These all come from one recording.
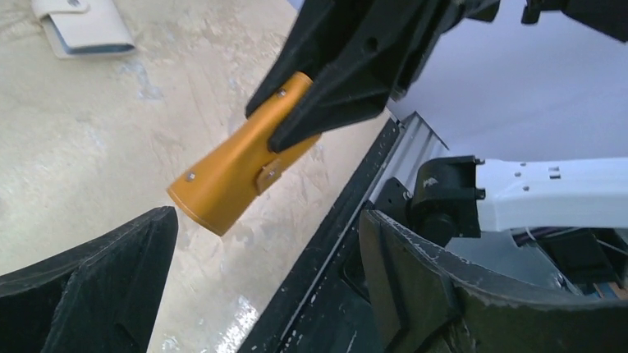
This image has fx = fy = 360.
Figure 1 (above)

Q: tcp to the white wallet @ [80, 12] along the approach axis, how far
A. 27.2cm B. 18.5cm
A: A.
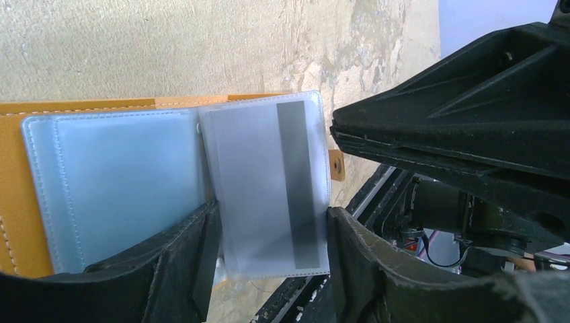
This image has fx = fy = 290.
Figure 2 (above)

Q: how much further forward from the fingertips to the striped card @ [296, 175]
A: 0.8cm
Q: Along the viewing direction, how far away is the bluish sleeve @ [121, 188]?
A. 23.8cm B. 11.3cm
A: B.
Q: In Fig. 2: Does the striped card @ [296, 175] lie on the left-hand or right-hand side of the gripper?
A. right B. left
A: A.
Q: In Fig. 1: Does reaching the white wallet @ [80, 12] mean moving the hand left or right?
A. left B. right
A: A.
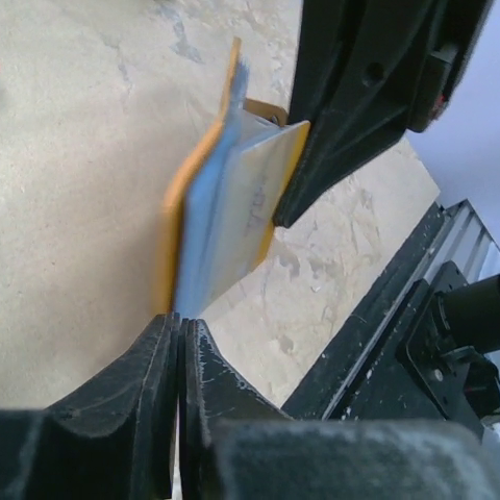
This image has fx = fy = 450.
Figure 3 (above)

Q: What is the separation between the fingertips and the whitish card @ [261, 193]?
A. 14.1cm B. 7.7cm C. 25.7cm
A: B.
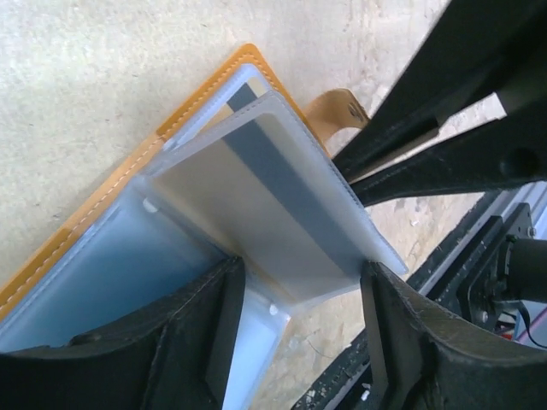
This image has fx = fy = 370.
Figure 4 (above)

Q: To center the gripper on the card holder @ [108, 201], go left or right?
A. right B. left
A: B.
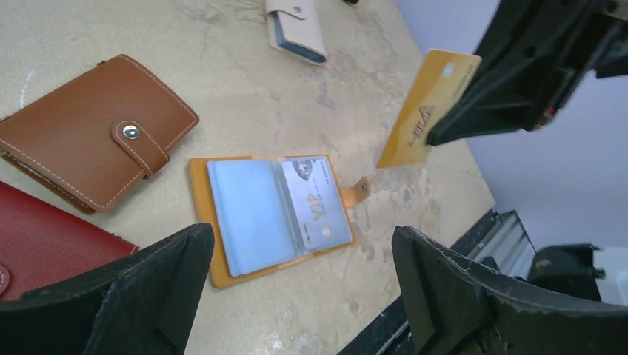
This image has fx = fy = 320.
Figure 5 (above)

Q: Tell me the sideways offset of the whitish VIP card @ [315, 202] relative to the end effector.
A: right: 0.4cm
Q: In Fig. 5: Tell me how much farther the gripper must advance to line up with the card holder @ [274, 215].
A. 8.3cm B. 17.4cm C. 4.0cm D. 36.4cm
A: A.
